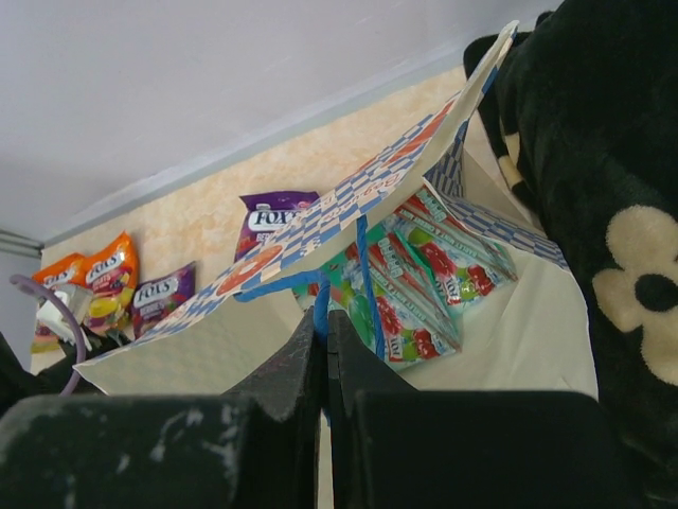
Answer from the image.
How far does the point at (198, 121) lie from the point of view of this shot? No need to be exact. About 598 mm.
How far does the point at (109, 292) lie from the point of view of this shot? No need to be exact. About 674 mm.
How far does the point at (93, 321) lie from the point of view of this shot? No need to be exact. About 665 mm.
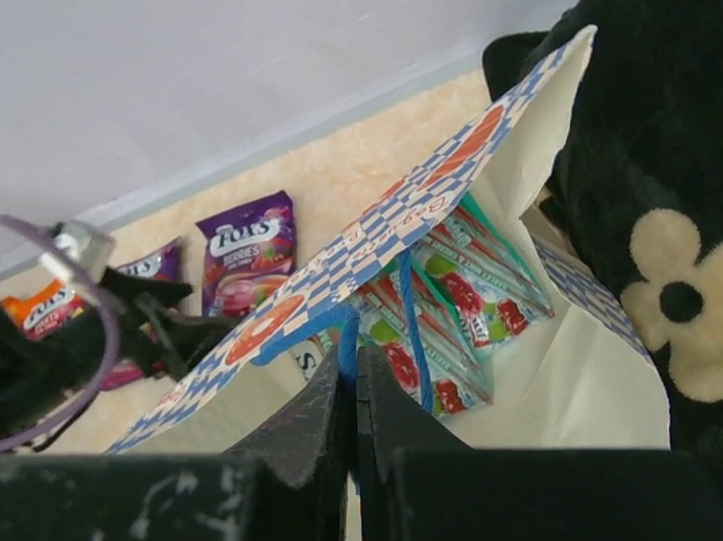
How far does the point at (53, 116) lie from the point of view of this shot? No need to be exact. About 596 mm.
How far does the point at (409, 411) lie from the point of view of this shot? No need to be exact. About 93 mm.
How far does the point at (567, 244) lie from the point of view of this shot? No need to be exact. About 438 mm.
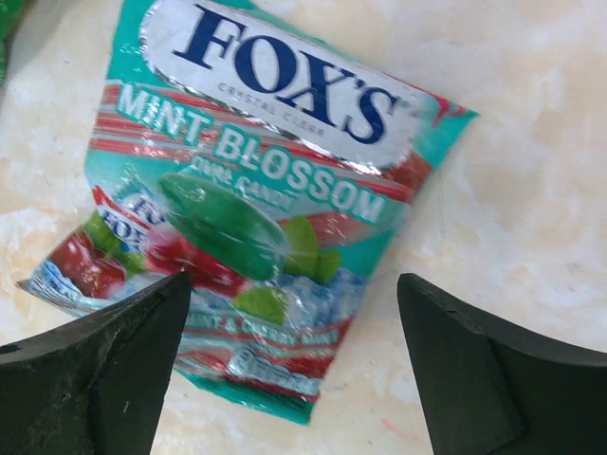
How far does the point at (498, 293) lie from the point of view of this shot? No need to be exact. About 165 mm.
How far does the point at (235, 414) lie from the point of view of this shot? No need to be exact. About 182 mm.
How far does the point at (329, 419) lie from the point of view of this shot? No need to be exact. About 180 mm.
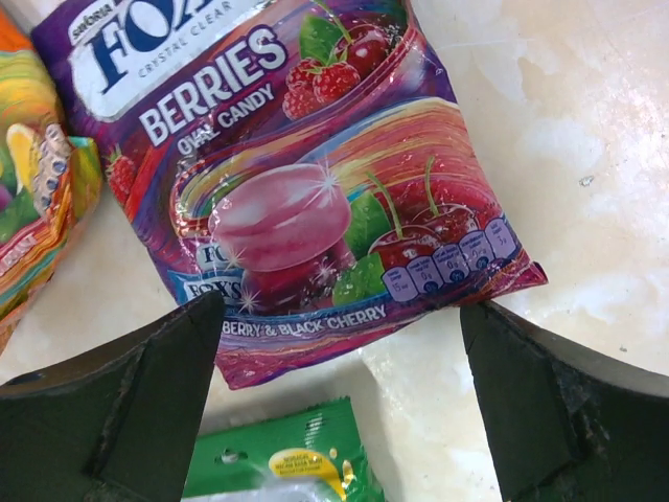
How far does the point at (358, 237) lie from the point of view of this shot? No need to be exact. About 126 mm.
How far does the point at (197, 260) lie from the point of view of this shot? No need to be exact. About 143 mm.
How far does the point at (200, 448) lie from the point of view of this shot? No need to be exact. About 190 mm.
